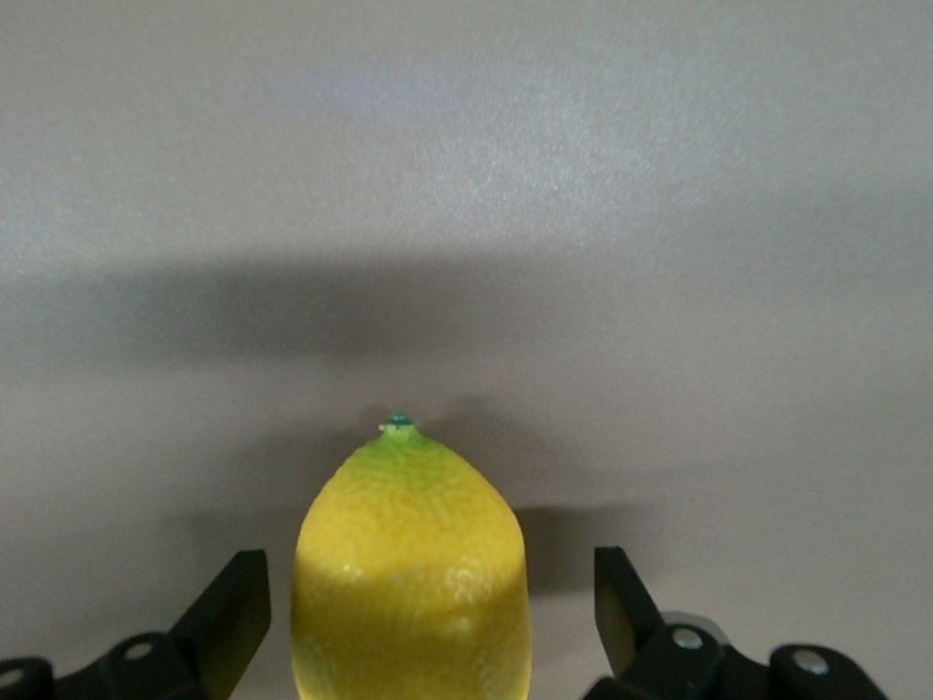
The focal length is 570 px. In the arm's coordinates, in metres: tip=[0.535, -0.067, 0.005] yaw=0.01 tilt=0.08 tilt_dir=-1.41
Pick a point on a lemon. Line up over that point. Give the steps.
Lemon: at (411, 569)
Where the gripper would land: (432, 557)
Error right in the picture ≈ -0.002 m
Error up in the picture ≈ 0.022 m, ignoring height (the point only appears below the landing spot because of the viewpoint)
Picture right, in the arm's axes = (cos(yaw), sin(yaw)) = (cos(0.01), sin(0.01)) = (1.000, 0.010)
Picture up, in the arm's axes = (-sin(yaw), cos(yaw)) = (-0.010, 1.000)
Move = error right × picture right + error up × picture up = -0.002 × (1.000, 0.010) + 0.022 × (-0.010, 1.000) = (-0.002, 0.022) m
Goal = tip + move = (0.535, -0.067) + (-0.002, 0.022) = (0.533, -0.045) m
Length of the move = √((-0.002)² + 0.022²) = 0.022 m
Lined up already (within 0.02 m)? 0.022 ≥ 0.02, so no
